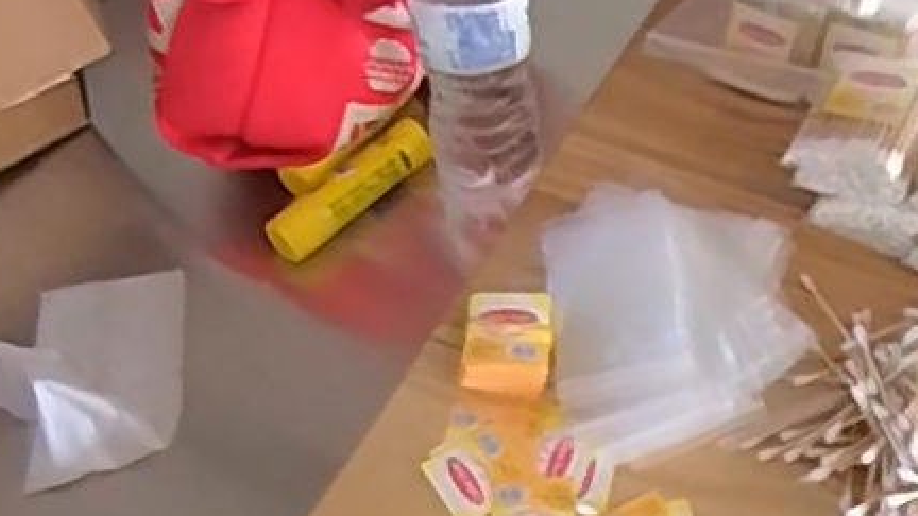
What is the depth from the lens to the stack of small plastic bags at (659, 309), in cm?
60.4
